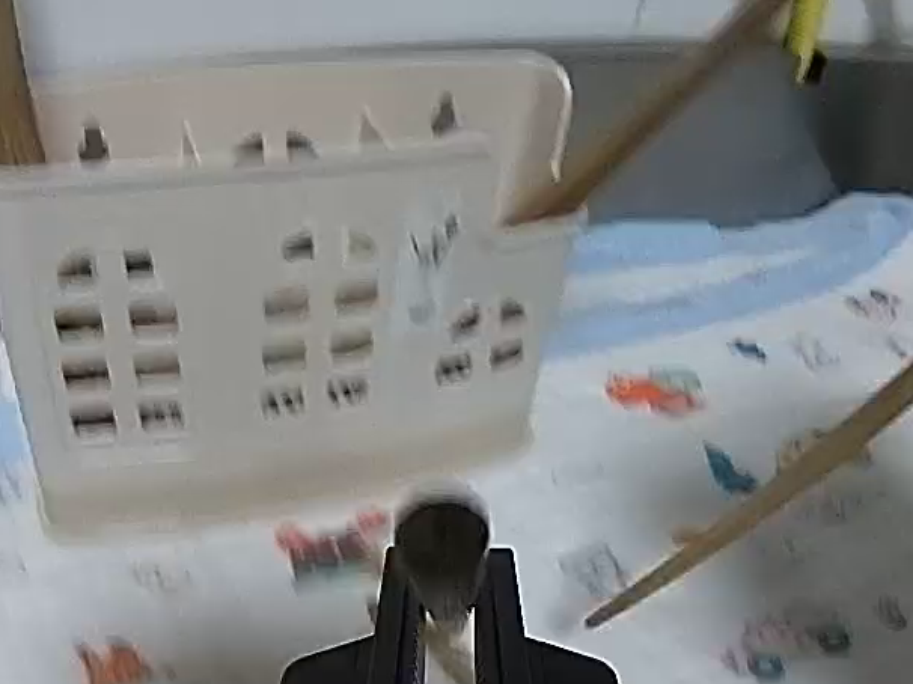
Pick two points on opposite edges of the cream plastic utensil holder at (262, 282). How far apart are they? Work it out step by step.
Physical size ≈ 15.1 cm
Edges: (261, 62), (309, 498)
Size in pixels = √((309 − 261)² + (498 − 62)²) = 439 px
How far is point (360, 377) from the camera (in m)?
0.304
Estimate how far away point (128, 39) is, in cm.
34.9
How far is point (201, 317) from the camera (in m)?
0.265
